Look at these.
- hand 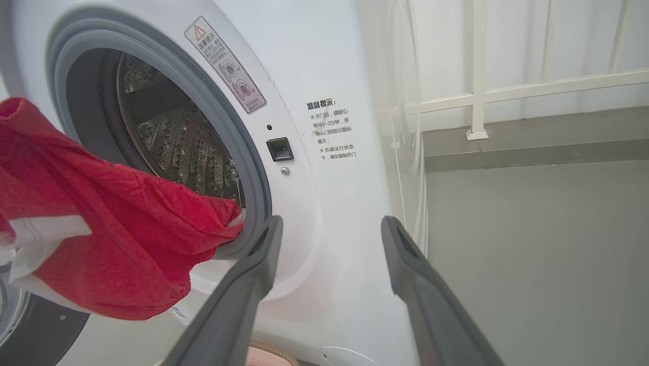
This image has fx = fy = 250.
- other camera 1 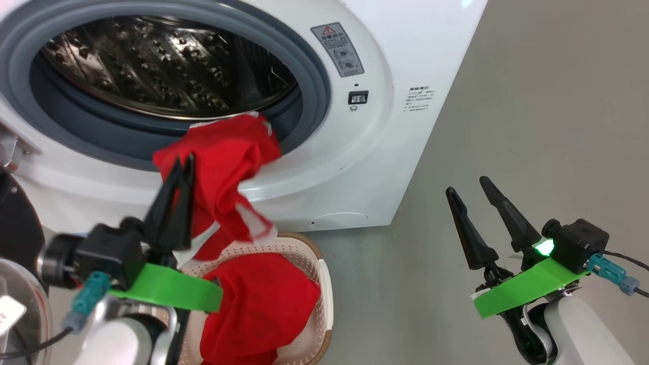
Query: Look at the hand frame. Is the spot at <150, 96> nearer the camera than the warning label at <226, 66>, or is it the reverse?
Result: warning label at <226, 66>
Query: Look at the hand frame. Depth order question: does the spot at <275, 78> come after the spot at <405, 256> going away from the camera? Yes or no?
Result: Yes
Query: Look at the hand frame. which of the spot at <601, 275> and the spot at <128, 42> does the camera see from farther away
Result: spot at <601, 275>
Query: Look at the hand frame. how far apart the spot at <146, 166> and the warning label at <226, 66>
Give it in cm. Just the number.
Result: 35.2
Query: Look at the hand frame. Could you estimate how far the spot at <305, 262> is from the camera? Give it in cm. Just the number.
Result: 29.4
